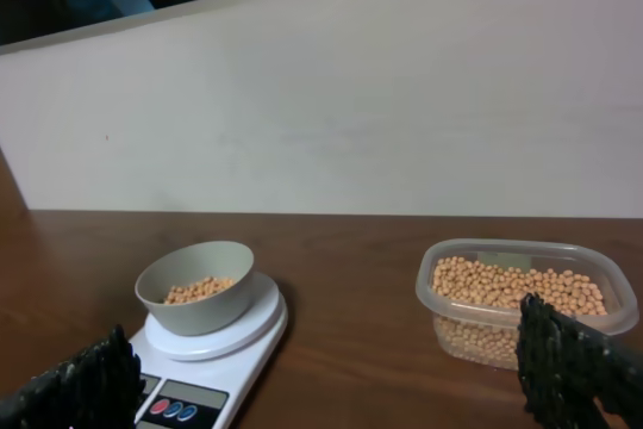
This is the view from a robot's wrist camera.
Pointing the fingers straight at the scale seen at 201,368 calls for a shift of 10.2 centimeters left and 20.4 centimeters down.
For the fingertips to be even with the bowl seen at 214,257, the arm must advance 31.2 centimeters.
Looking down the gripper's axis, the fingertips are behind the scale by 18.7 centimeters.
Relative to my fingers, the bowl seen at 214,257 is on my left.
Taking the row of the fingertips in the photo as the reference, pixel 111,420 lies below it.
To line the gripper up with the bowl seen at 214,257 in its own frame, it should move 11.6 centimeters left and 16.2 centimeters down.
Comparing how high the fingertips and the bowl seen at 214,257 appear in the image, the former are lower.
